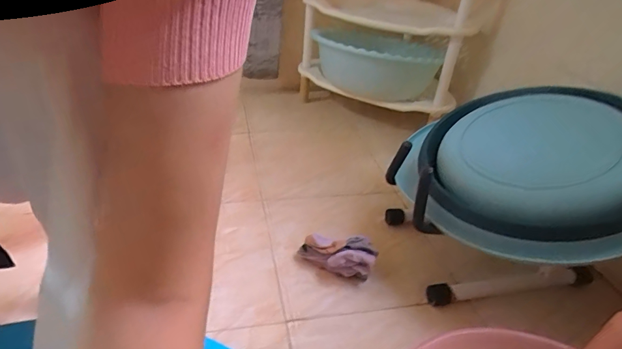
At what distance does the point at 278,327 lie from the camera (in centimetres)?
58.0

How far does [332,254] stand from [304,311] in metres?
0.10

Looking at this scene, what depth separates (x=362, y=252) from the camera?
2.058ft

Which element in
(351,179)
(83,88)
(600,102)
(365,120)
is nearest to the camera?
(83,88)

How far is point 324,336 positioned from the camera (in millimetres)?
572

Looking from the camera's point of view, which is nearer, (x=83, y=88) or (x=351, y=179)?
(x=83, y=88)

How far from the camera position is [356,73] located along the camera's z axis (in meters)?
1.05

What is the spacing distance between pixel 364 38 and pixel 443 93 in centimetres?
39.6

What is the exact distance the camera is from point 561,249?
1.619 ft

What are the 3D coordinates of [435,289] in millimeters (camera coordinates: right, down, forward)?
(195, 180, 630)

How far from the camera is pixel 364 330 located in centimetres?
58.5

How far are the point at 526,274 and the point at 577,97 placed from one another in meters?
0.30

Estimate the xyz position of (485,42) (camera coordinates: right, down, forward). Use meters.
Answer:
(0.407, -0.308, 0.938)

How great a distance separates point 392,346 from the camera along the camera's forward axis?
55.4 cm

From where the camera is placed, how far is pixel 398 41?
4.081 feet

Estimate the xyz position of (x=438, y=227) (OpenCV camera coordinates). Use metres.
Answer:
(0.186, 0.078, 0.588)

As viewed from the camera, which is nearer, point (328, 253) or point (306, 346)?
point (306, 346)

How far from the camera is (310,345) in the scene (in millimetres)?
562

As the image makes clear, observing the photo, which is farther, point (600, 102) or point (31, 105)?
point (600, 102)

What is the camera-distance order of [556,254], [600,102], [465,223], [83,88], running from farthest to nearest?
[600,102] → [465,223] → [556,254] → [83,88]

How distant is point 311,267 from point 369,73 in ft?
1.87

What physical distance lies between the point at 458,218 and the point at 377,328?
0.20m

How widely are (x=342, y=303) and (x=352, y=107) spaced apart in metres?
0.74
